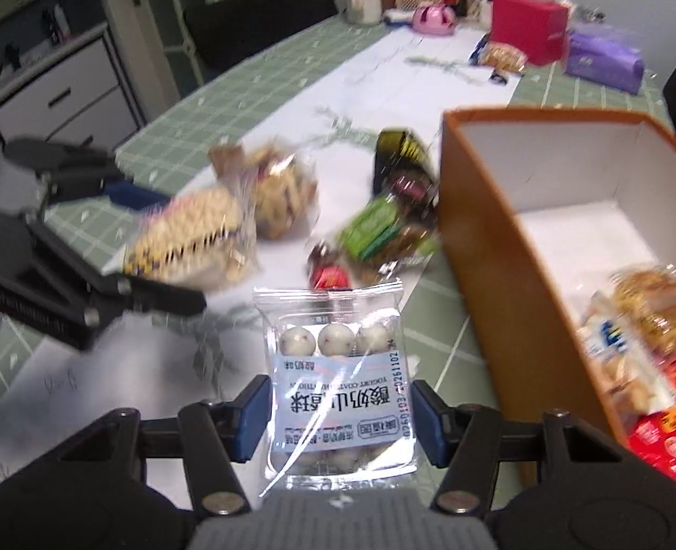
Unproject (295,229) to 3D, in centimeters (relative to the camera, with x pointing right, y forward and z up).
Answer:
(-3.8, 35.7, 4.1)

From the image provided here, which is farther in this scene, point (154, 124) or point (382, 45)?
point (382, 45)

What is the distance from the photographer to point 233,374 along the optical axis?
28.2cm

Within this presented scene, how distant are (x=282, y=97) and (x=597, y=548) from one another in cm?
63.0

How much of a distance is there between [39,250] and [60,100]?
6.432ft

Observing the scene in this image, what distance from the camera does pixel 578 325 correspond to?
229 millimetres

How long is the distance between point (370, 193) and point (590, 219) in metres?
0.227

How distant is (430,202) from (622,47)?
57.4 cm

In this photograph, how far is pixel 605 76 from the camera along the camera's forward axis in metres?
0.530

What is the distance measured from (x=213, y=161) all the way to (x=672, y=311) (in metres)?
0.423

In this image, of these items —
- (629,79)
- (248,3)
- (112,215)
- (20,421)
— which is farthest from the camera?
(248,3)

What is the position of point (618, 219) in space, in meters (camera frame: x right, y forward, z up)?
(0.287, 0.336, 0.060)

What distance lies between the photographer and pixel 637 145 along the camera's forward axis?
29.0cm

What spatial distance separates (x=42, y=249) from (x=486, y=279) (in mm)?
248

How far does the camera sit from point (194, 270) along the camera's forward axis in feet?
0.634

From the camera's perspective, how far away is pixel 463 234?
0.272 metres

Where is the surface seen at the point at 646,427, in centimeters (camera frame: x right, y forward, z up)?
(19.8, 18.6, -9.5)

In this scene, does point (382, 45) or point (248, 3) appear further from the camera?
point (248, 3)

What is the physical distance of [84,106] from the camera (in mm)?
1580

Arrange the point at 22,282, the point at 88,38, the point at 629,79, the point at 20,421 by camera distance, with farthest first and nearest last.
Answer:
the point at 88,38, the point at 629,79, the point at 20,421, the point at 22,282

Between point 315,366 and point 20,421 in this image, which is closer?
point 315,366

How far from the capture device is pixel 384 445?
12.7 centimetres

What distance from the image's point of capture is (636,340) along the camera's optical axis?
209 mm
